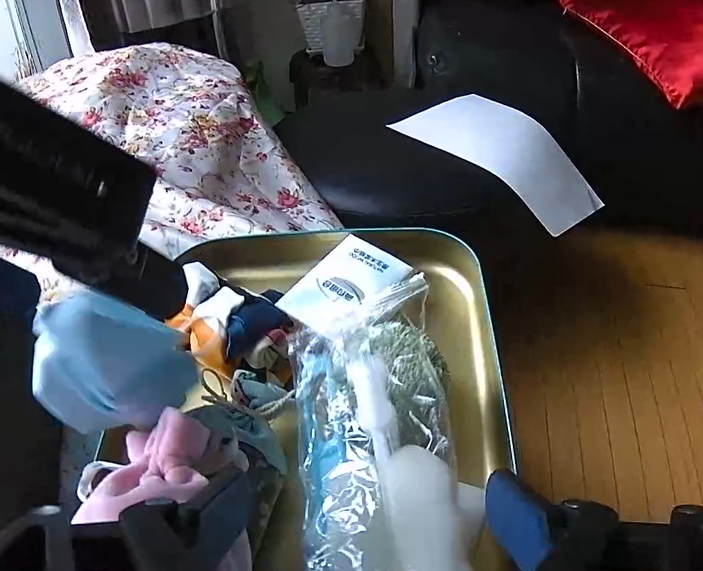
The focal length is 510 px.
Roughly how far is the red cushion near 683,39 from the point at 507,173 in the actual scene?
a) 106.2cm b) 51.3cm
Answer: b)
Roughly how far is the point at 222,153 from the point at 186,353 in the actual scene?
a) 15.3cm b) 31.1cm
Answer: b)
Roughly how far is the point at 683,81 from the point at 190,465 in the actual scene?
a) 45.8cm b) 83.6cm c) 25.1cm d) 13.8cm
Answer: b)
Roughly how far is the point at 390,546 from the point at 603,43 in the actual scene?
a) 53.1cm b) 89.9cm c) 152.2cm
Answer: b)
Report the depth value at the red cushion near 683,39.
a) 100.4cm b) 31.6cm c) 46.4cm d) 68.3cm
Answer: d)
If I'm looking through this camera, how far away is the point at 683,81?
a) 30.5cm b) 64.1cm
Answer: b)
